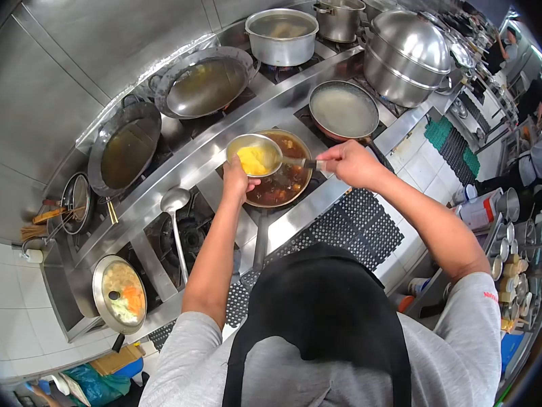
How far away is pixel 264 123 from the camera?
82.6 cm

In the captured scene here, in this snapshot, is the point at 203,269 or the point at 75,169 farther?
the point at 75,169

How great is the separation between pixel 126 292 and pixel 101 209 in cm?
35.5

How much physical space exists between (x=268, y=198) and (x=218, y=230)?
0.27m

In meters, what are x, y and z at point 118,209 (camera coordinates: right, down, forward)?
(-0.612, 0.028, 0.677)

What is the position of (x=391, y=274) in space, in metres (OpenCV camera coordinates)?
(0.913, 0.538, 1.318)

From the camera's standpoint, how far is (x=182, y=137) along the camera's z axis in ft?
2.41

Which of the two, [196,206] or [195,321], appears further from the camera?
[196,206]

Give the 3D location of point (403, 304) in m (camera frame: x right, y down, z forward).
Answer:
(0.833, 0.624, 0.985)

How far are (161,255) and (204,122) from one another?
54.0 cm

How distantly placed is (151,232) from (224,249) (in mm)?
499

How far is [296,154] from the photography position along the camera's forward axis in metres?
0.68

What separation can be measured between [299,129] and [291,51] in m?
0.34

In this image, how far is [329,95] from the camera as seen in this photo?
743 mm

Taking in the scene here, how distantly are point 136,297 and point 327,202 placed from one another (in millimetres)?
833

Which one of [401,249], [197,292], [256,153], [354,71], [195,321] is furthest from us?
[401,249]

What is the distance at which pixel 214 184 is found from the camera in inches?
30.29

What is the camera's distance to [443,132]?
4.955ft

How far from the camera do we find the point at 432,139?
1.52 meters

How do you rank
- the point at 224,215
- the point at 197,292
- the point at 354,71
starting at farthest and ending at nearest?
the point at 354,71 → the point at 224,215 → the point at 197,292

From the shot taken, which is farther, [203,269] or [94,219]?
[94,219]

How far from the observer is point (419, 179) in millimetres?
1464

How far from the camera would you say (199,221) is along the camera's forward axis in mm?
771
